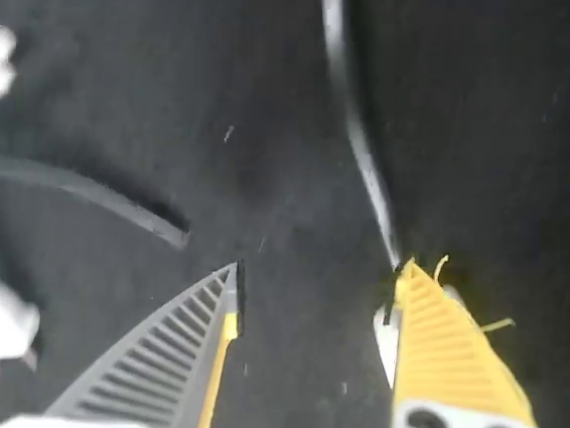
Between the surface at (508, 58) and the surface at (69, 275), the object deeper in the scene is the surface at (69, 275).
Between the surface at (297, 258) and the surface at (445, 297), the object deeper in the scene is the surface at (297, 258).
Between the surface at (452, 369) and the surface at (240, 167), the object deeper in the scene is the surface at (240, 167).
Looking through the camera, the surface at (475, 418) is about 7.4 centimeters away.
The estimated distance from the surface at (240, 167) to the surface at (475, 418) is 8.9 centimeters.
